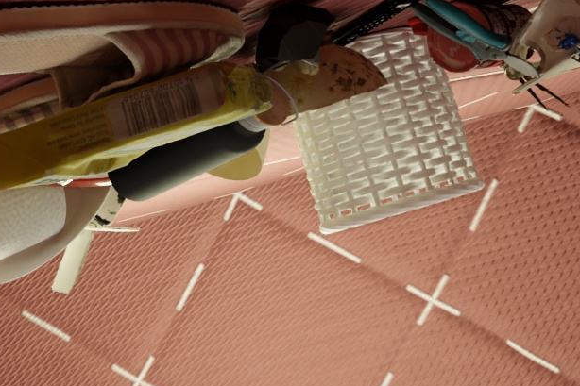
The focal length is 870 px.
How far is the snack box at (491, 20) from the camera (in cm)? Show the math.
Edges: (423, 28), (521, 28)
Actual span parallel to the image plane ≈ 10.3 cm
Span in the image = 521 − 423 = 98 px
Distance from the camera = focal length × actual span ÷ span in the image = 870 × 10.3 ÷ 98 = 91.4 cm
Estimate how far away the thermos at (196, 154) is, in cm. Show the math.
Edges: (113, 187), (260, 126)
Actual span parallel to the image plane ≈ 13.7 cm
Span in the image = √((260 − 113)² + (187 − 126)²) = 159 px
Distance from the camera = focal length × actual span ÷ span in the image = 870 × 13.7 ÷ 159 = 75.0 cm
